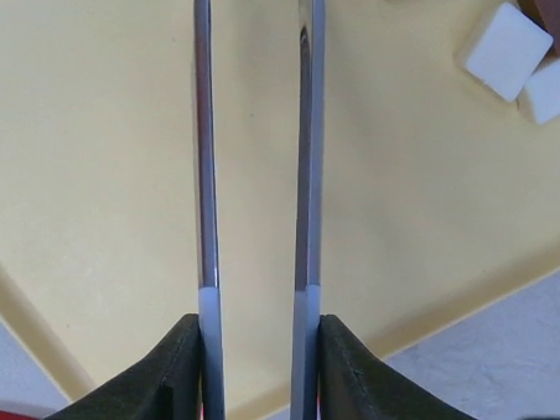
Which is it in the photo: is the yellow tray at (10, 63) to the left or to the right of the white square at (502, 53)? Left
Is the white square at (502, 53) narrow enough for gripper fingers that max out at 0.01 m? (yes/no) No
